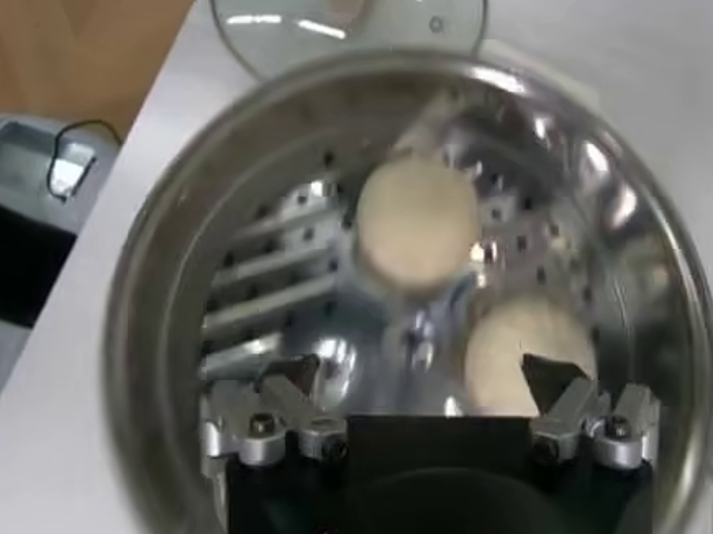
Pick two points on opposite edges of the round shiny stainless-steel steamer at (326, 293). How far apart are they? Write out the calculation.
Real size ≈ 29.0 cm
Edge pixels: (112, 293), (707, 293)
Apparent size = 707 − 112 = 595 px
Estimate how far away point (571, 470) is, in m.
0.146
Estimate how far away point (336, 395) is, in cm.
31.0
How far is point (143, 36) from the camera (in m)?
1.331
